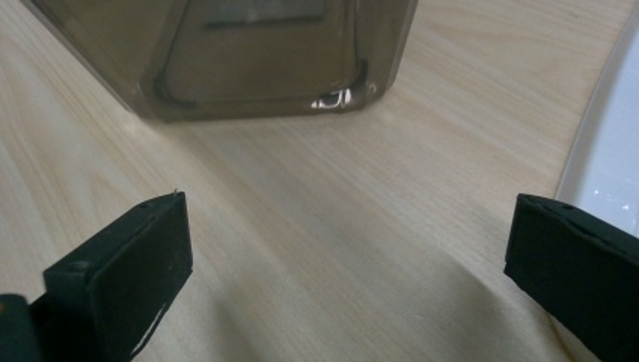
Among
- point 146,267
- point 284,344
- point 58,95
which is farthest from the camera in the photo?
point 58,95

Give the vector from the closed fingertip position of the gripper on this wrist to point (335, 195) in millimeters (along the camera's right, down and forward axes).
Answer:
(-2, -3, 13)

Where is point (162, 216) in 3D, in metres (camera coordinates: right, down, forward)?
(-0.034, 0.008, 0.071)

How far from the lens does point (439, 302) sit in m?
0.103

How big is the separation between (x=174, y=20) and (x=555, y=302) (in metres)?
0.218

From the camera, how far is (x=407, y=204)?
0.400ft

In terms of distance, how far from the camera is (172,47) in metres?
0.175

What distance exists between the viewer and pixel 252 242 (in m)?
0.117

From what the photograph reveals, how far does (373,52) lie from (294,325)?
133mm

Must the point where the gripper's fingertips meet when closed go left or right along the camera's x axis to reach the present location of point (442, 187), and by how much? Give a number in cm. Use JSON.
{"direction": "right", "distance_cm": 3.8}

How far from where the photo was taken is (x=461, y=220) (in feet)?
0.385

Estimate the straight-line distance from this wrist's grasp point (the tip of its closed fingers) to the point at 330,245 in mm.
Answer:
15

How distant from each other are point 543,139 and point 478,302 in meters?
0.077

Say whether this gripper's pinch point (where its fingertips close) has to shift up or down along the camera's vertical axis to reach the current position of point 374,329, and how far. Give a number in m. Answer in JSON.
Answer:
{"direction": "down", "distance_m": 0.037}

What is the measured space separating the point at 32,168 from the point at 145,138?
0.155ft

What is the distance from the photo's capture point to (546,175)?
126 mm

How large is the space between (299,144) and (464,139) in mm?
69

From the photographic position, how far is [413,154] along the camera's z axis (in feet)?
0.438

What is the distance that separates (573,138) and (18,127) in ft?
0.805

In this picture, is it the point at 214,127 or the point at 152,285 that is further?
the point at 214,127

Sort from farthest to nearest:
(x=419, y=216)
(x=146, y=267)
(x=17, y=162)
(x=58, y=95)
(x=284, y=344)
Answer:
(x=58, y=95)
(x=17, y=162)
(x=419, y=216)
(x=284, y=344)
(x=146, y=267)

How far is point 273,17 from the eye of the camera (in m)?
0.183

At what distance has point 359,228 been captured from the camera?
0.386 ft

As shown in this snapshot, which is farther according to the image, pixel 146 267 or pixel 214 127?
pixel 214 127

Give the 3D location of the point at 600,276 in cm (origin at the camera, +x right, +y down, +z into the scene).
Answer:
(5.3, 1.8, 6.1)

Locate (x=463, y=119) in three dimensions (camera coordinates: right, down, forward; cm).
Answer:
(6.3, -2.7, 14.2)

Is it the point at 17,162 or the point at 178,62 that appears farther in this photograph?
the point at 178,62
